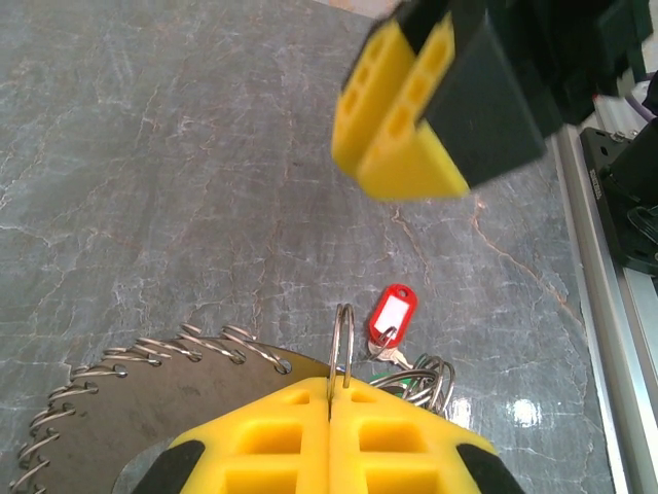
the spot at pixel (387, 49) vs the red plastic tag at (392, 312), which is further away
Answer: the red plastic tag at (392, 312)
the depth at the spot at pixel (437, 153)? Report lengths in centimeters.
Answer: 13.8 centimeters
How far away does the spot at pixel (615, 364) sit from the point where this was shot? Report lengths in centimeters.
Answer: 25.6 centimeters
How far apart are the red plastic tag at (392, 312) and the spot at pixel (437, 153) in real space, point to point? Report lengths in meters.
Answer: 0.132 meters
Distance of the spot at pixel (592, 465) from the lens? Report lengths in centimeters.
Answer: 21.1 centimeters
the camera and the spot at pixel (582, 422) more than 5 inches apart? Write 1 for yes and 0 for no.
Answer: 1
